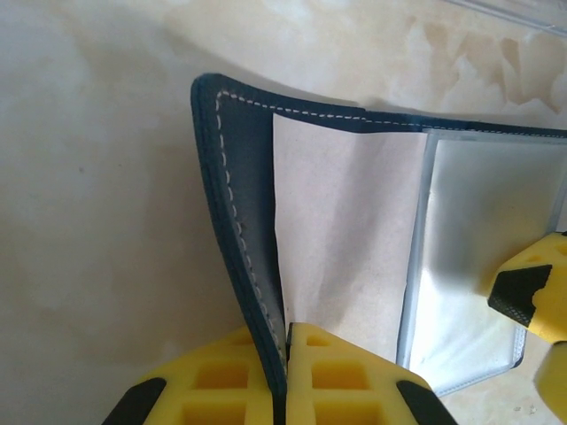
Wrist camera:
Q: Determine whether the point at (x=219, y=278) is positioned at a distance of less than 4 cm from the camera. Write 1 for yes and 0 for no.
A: 0
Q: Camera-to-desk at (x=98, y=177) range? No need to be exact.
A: 7 cm
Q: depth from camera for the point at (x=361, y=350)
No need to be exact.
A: 8 cm
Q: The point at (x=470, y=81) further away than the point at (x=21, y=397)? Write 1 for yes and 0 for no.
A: 1
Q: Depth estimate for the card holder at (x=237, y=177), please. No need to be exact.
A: 7 cm
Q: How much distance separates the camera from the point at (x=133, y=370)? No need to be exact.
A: 8 cm
